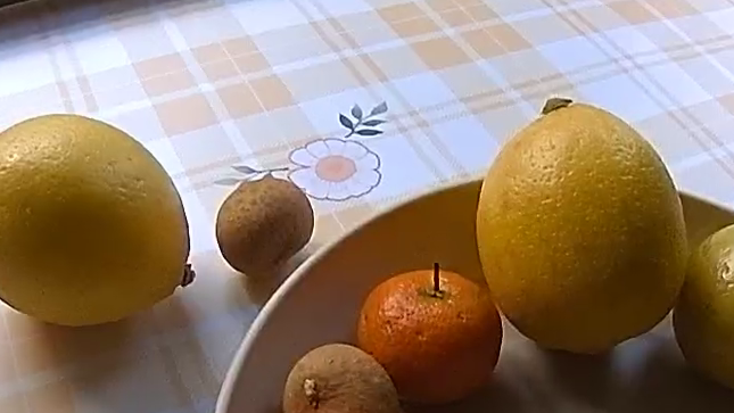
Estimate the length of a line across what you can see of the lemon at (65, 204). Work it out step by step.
Real size ≈ 5.6 cm
Edges: (36, 117), (104, 323)
Size in pixels = sqrt((104 - 36)^2 + (323 - 117)^2) = 217 px
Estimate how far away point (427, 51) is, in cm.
33.4
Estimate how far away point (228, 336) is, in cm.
23.3
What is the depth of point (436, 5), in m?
0.360
